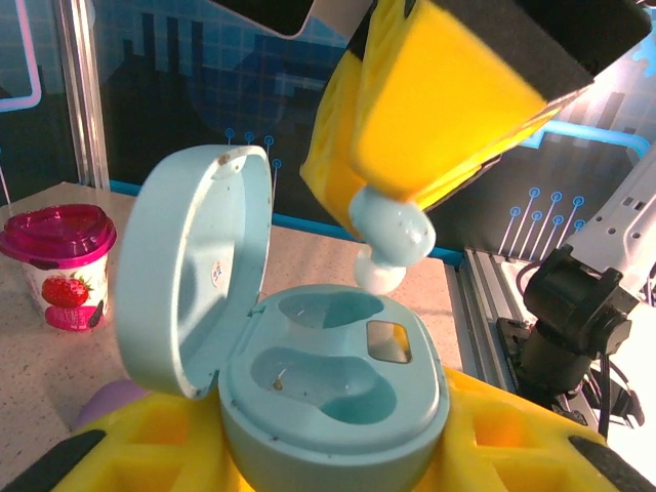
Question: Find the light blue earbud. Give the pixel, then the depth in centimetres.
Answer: x=390, y=231, 8.3 cm

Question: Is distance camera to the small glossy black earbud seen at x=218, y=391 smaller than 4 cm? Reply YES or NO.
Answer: small glossy black earbud not visible

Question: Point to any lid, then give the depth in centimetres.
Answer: x=190, y=267, 7.7 cm

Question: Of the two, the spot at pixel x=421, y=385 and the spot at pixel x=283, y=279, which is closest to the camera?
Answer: spot at pixel x=421, y=385

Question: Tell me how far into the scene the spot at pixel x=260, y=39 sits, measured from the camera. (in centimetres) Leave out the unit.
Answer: 64.0

